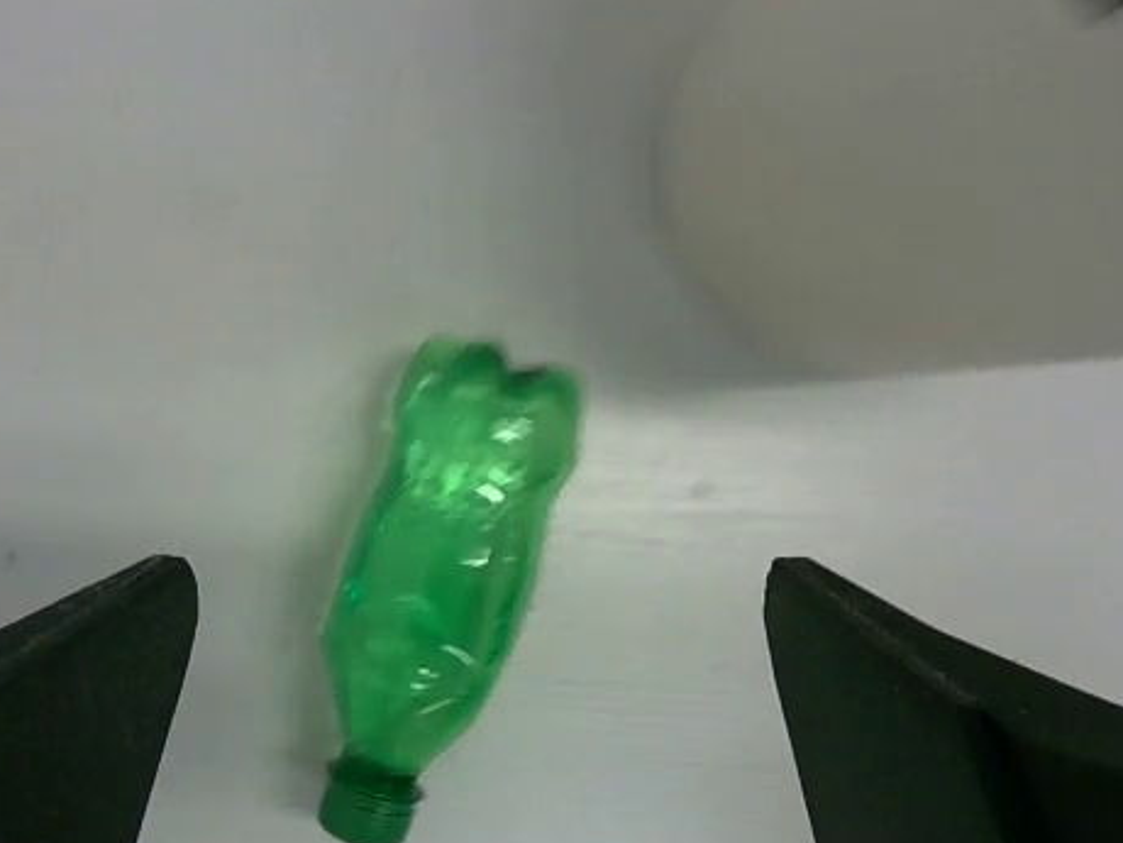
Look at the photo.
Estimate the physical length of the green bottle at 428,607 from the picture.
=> 0.157m
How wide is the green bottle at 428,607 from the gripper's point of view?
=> 0.058m
